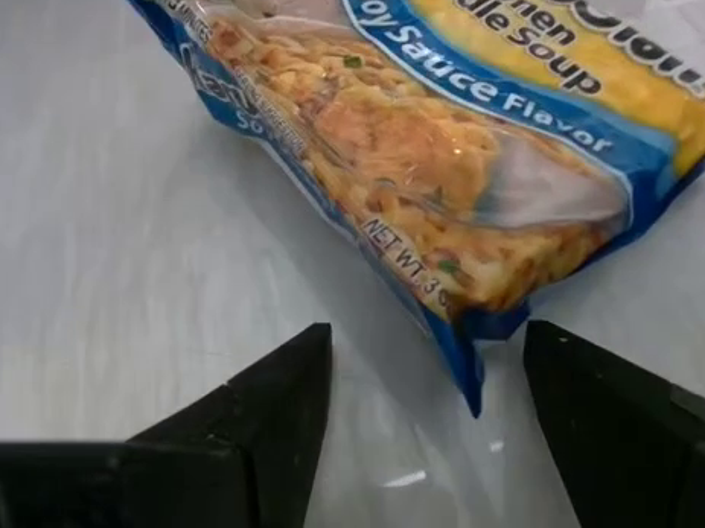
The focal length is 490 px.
In the pointing direction, the distance still to close between the jaws and the crinkled packet at x=488, y=127 is eleven millimetres.
Lining up the fingers on the crinkled packet at x=488, y=127 means moving them twelve millimetres to the right and forty-five millimetres up.
